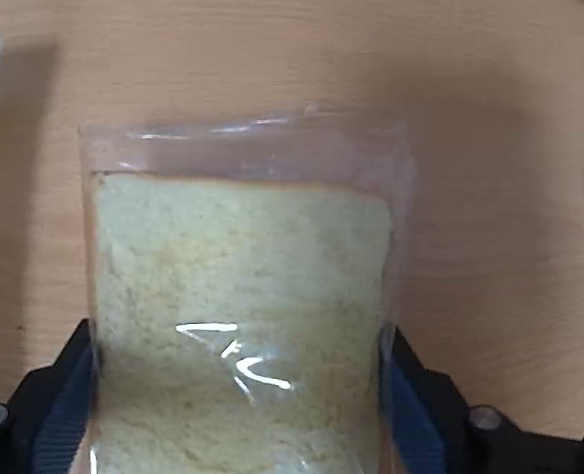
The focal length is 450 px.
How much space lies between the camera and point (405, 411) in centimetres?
9.5

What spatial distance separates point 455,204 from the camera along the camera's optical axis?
6.93 inches

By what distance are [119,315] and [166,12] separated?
0.136 meters

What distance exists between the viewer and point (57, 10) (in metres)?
0.163

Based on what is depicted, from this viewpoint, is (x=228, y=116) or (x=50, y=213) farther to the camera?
(x=228, y=116)

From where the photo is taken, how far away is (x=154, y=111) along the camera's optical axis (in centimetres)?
15.9

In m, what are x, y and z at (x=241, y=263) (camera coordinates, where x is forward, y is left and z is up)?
(0.113, 0.012, -0.007)

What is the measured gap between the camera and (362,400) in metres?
0.111

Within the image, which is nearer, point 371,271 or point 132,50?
point 371,271

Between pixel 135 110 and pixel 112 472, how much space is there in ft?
0.412

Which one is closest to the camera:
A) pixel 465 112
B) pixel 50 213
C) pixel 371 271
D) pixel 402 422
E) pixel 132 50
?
pixel 402 422

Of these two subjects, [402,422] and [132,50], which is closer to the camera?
[402,422]

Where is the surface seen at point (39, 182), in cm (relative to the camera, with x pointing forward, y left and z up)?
(14.3, 9.0, 1.9)

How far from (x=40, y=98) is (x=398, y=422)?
0.544ft

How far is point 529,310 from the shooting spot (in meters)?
0.171

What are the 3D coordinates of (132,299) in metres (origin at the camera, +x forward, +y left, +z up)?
(0.106, 0.039, -0.016)

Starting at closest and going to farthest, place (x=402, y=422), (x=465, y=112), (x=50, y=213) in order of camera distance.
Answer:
(x=402, y=422) → (x=50, y=213) → (x=465, y=112)

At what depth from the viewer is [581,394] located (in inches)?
6.57

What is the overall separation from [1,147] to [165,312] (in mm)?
100

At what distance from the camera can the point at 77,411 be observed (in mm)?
88

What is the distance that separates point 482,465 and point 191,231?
8.6 cm

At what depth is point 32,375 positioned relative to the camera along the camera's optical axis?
85 mm

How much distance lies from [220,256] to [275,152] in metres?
0.058
